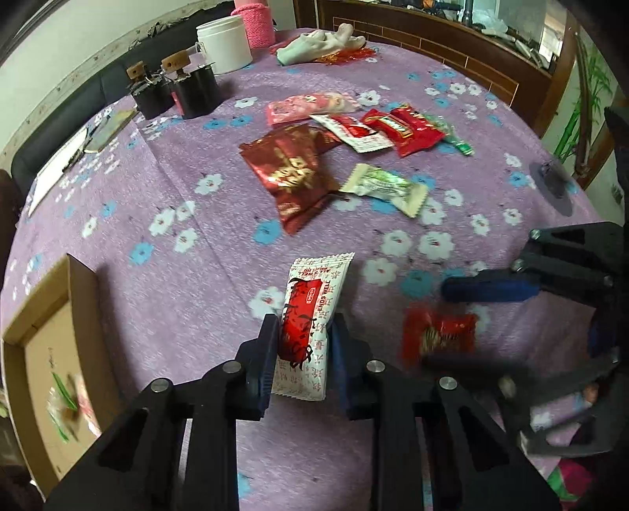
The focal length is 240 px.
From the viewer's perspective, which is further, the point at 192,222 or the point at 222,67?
the point at 222,67

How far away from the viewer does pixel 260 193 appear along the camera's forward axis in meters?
0.172

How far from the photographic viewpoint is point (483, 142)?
0.185m

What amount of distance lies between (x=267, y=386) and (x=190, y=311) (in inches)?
3.32

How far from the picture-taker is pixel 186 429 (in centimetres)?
10.3

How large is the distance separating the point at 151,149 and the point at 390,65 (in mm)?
361

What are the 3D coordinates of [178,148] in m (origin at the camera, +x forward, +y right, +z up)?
(0.211, -0.130, 0.115)

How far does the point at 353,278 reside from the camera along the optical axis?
13.7 cm

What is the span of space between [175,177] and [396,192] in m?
0.183

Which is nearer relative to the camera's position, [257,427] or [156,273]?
[257,427]

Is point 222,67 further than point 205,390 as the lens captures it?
Yes

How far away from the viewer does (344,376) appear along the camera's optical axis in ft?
0.237

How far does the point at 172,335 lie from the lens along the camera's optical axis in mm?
130

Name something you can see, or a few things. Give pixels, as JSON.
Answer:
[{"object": "open cardboard box", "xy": [46, 354]}]

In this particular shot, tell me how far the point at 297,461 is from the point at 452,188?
212 millimetres

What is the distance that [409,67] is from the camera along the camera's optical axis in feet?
0.872

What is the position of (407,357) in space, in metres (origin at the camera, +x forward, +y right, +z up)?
(0.112, 0.055, -0.053)

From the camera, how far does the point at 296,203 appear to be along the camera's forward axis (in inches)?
5.77
